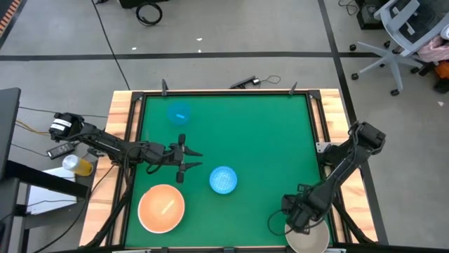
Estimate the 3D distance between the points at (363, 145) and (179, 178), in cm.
62.6
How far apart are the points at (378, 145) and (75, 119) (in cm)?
95.7
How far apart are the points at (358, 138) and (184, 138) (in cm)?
59.7
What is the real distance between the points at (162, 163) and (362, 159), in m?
0.66
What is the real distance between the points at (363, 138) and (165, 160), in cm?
66.2
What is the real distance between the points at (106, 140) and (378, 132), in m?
0.86
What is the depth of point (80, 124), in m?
0.75
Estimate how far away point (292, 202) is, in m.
0.82
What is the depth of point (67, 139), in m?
0.70
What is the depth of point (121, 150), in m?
0.78
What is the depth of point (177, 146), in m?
0.80
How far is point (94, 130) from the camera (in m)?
0.72
